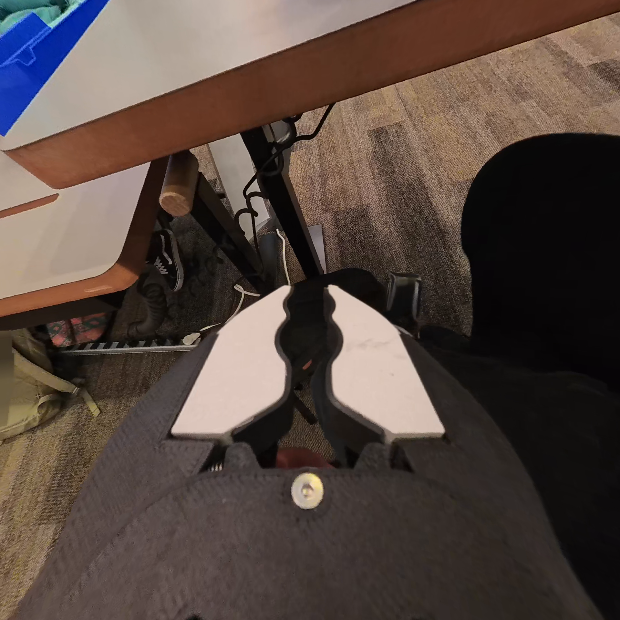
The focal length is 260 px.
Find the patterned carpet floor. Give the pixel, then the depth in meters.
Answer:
(436,168), 1.128 meters

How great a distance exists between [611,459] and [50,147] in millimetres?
426

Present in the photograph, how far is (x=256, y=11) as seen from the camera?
172mm

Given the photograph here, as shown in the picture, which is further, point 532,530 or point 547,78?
point 547,78

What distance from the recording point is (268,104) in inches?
6.33

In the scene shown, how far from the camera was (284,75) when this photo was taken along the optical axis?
14.9 centimetres

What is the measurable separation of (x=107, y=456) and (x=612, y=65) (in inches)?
80.66

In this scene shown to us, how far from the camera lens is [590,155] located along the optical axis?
157 millimetres

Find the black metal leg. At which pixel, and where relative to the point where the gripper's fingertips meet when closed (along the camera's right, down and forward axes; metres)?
(288,214), offset (-0.054, -0.231, 0.516)

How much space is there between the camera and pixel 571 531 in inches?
6.30

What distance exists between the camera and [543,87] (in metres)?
1.174

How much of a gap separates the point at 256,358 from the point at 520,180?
0.223m

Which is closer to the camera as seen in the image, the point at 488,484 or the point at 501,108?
the point at 488,484

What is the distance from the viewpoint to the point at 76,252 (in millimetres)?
312

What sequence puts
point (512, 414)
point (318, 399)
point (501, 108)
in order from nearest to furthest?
point (512, 414) → point (318, 399) → point (501, 108)

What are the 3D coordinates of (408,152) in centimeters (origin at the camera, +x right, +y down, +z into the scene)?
(46.0, -73.2, 120.9)

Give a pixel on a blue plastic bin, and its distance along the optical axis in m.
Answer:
(30,60), 0.386 m

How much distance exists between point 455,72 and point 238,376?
1.990 meters

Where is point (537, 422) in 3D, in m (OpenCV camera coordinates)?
(0.175, 0.087, 0.199)

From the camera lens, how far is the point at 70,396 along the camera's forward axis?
1069 mm
